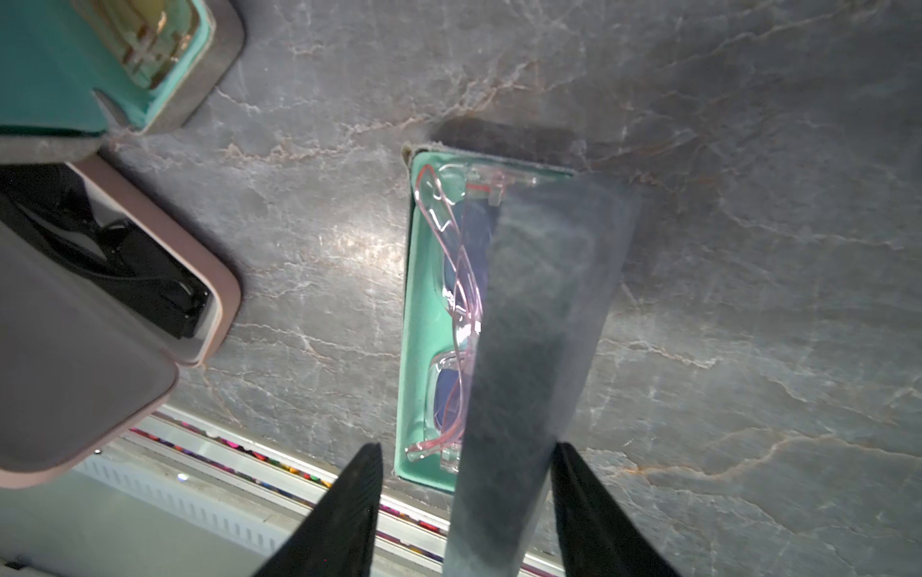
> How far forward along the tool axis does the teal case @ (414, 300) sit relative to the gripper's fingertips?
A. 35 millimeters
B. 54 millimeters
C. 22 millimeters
B
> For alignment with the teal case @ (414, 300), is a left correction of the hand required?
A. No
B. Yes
B
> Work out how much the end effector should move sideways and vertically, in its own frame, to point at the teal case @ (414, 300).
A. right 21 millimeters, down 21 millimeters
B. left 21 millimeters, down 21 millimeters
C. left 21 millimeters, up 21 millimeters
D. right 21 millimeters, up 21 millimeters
C
